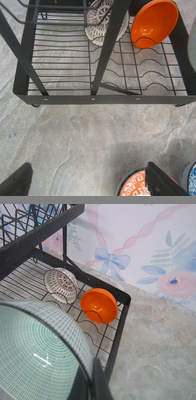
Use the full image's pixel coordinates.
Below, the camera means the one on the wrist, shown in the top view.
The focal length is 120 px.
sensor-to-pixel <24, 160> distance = 9.3 in
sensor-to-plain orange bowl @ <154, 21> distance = 13.1 in
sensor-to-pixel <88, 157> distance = 10.1 in
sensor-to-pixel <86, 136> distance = 10.7 in
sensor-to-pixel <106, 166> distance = 10.1 in
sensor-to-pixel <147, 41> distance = 14.3 in
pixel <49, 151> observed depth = 9.8 in
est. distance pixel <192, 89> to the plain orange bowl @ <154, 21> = 7.6 in
